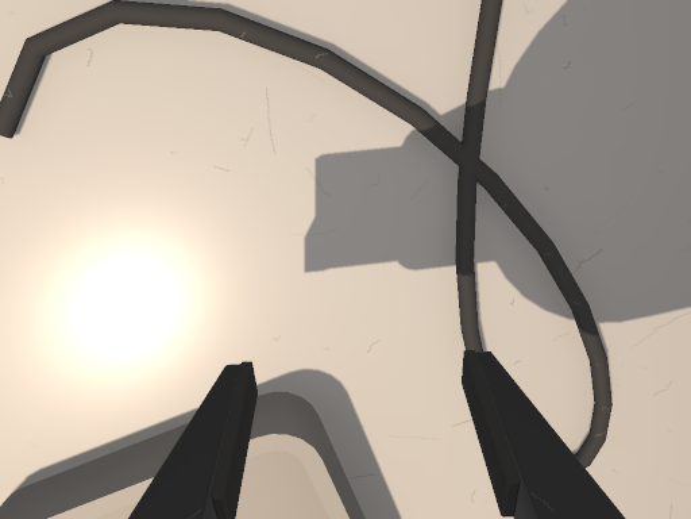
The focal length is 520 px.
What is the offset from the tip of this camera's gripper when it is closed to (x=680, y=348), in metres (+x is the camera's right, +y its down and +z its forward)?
(0.102, 0.005, 0.055)

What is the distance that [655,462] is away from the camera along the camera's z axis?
0.572ft

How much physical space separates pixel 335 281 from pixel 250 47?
0.06 m

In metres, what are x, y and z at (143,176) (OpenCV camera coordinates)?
(-0.052, -0.021, 0.134)

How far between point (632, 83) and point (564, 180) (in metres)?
0.03

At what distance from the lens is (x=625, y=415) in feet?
0.55

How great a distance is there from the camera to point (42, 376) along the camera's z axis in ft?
0.48

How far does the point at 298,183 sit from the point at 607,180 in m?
0.09

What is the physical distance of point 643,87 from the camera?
0.14 metres

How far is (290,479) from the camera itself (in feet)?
0.52

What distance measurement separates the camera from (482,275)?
0.493ft

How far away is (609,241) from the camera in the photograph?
15.1 cm

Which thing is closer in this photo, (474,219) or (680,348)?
(474,219)

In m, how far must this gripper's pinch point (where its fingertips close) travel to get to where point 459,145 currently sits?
0.07

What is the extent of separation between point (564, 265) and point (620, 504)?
93 millimetres

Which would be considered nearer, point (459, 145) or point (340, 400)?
point (459, 145)

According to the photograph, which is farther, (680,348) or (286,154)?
(680,348)

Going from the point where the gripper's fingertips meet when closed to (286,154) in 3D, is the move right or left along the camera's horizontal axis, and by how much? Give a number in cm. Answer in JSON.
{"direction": "left", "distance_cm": 1.8}

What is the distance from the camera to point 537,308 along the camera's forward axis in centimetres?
15.5

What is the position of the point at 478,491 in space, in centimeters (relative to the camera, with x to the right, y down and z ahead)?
(4.4, 7.6, 17.1)

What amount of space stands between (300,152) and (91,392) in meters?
0.09

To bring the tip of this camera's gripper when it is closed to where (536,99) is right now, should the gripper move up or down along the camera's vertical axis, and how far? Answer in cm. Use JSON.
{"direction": "up", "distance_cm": 6.6}

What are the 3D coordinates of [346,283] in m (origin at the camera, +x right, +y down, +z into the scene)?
(0.000, 0.007, 0.147)

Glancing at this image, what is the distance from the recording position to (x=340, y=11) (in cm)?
12.8
